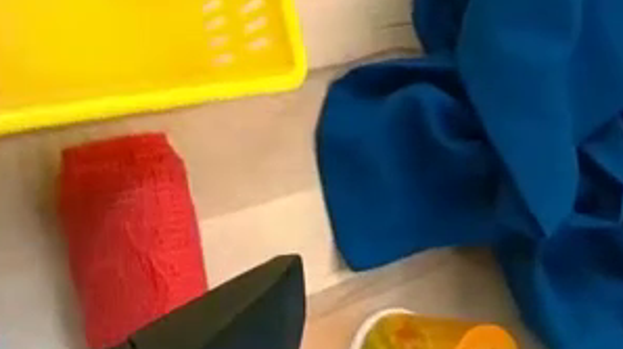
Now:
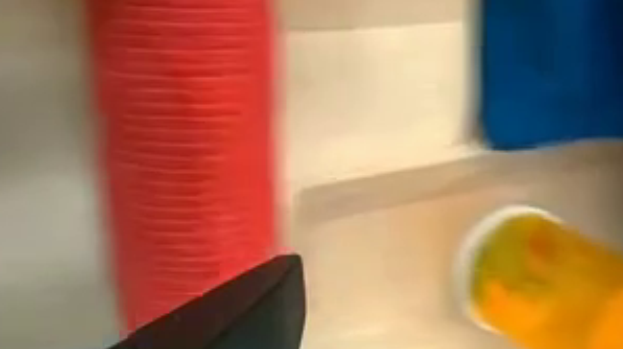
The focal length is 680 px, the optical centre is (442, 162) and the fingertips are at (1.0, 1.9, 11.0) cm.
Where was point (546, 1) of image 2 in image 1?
[367, 162]
